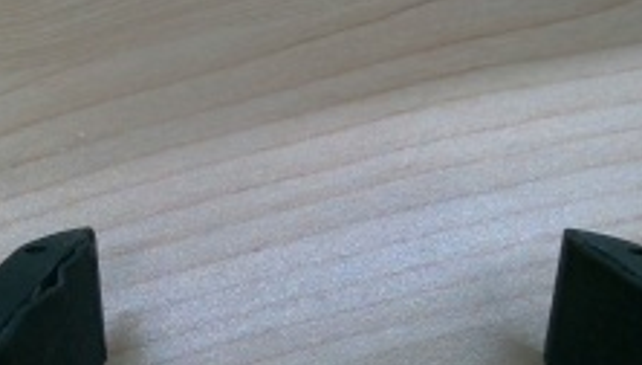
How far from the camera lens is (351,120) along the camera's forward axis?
13.1 cm

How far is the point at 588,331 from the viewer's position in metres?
0.085

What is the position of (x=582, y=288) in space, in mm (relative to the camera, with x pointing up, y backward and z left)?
(-14, -85, -34)

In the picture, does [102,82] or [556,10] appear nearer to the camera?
[102,82]

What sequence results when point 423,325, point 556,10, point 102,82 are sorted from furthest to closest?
1. point 556,10
2. point 102,82
3. point 423,325

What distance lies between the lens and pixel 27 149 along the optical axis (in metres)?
0.122

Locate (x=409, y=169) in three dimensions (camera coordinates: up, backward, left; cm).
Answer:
(0.2, -12.6, -1.7)

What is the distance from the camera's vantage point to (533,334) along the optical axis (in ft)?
0.357

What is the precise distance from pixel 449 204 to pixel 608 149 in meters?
0.036

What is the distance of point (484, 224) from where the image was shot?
0.120 m

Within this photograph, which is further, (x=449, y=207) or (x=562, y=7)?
(x=562, y=7)

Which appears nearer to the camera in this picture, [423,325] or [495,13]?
[423,325]

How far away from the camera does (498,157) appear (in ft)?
0.422

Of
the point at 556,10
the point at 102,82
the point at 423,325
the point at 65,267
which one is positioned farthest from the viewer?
the point at 556,10

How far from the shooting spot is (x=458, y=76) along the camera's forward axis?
5.51 inches

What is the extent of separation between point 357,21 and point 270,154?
42 millimetres

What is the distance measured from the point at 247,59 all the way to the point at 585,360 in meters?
0.090

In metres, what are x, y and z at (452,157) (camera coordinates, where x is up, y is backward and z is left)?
(0.005, -0.128, -0.026)

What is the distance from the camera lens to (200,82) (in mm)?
134

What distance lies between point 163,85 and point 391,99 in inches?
1.91

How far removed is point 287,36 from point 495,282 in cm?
7.0

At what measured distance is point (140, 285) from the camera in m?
0.108

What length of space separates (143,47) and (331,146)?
4.8cm
